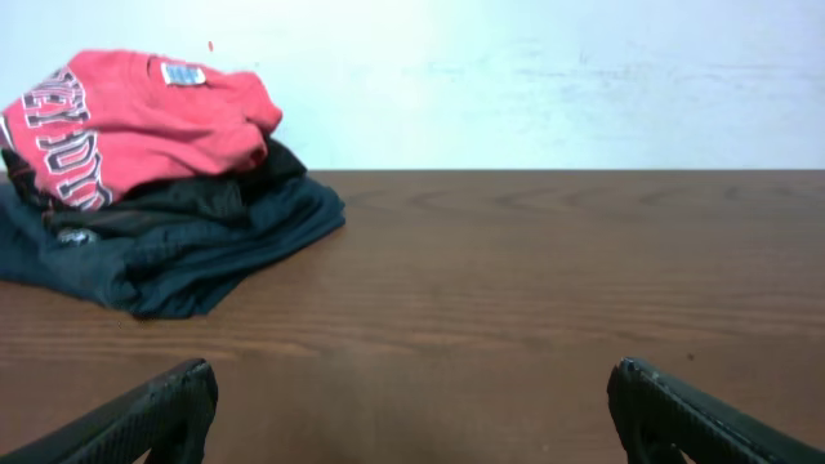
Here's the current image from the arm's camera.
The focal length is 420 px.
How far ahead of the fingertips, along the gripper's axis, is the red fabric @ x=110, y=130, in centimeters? about 27.9 centimeters
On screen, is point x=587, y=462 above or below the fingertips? below
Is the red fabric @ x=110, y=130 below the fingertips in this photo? no
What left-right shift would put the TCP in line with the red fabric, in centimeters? left: 25.7 centimeters
